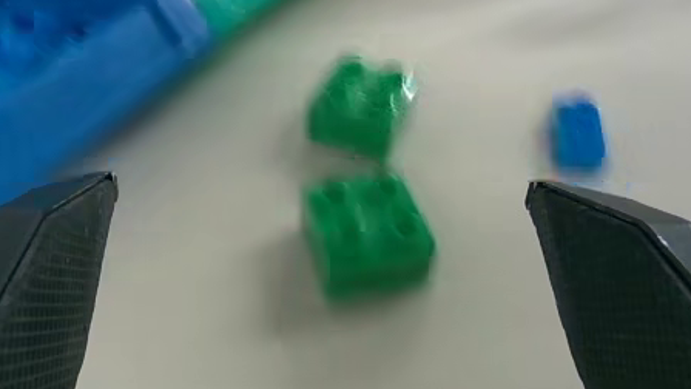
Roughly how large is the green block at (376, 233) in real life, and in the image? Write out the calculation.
True size ≈ 3.2 cm
Edges: (311, 243), (427, 226)
Apparent size = √((427 - 311)² + (243 - 226)²) = 117 px
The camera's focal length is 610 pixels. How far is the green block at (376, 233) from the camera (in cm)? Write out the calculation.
Depth = focal length × true size / apparent size = 610 × 3.2 / 117 = 16.7 cm
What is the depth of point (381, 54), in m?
0.258
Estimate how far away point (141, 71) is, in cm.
19.8
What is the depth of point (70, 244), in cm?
8.0
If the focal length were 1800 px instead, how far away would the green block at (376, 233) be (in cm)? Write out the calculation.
Depth = focal length × true size / apparent size = 1800 × 3.2 / 117 = 49.2 cm
